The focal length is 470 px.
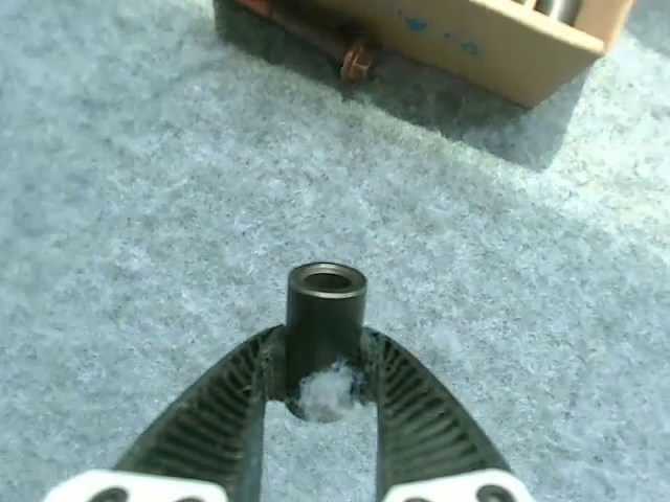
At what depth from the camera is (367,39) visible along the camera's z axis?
0.610 ft

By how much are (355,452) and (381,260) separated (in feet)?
0.255

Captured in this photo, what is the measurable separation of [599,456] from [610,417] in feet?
0.054

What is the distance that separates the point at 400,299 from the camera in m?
0.195

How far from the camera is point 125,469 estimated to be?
0.076m

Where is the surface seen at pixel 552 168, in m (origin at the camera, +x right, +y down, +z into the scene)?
(0.087, -0.035, 0.202)

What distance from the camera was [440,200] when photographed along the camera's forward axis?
0.650 feet

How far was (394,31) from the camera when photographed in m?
0.186

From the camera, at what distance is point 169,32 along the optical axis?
0.196 metres

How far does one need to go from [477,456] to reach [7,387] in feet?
0.610

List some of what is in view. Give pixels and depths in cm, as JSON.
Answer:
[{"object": "bolt", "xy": [314, 40], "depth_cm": 19.0}, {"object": "upright sleeve", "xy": [327, 314], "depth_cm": 10.5}]

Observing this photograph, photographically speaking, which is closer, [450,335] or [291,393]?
[291,393]

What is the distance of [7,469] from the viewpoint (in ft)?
0.597

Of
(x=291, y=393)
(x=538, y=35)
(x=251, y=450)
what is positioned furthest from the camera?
(x=538, y=35)

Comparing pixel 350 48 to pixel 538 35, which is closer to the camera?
pixel 538 35

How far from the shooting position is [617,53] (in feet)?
0.674

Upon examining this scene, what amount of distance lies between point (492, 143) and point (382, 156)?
0.155 feet

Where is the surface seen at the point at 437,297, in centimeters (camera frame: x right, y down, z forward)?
(3.7, 1.9, 19.6)
